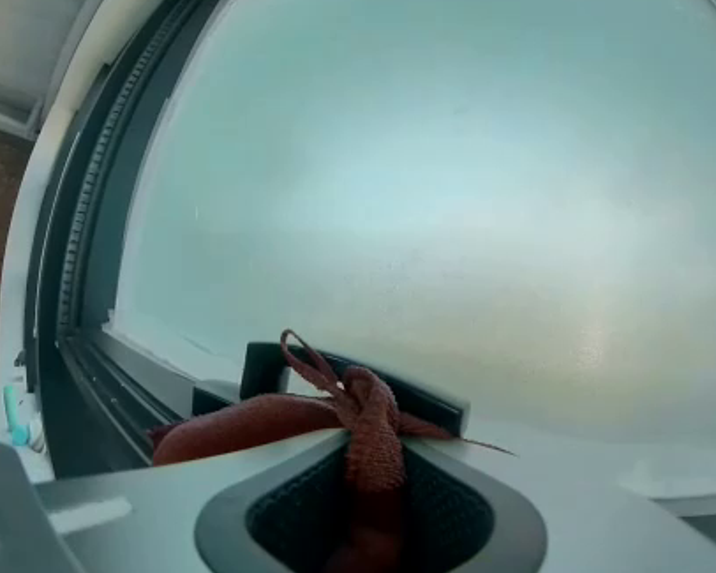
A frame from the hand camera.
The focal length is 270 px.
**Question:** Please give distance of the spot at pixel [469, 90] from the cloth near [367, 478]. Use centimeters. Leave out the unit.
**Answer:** 22.0

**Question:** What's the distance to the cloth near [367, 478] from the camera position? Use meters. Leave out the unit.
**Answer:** 0.082

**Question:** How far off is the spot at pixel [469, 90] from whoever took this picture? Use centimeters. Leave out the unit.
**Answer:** 14.6

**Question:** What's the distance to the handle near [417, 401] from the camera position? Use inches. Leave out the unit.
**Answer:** 3.5

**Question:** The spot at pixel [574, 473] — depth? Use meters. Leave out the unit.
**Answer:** 0.093

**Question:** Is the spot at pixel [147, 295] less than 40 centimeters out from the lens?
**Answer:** yes

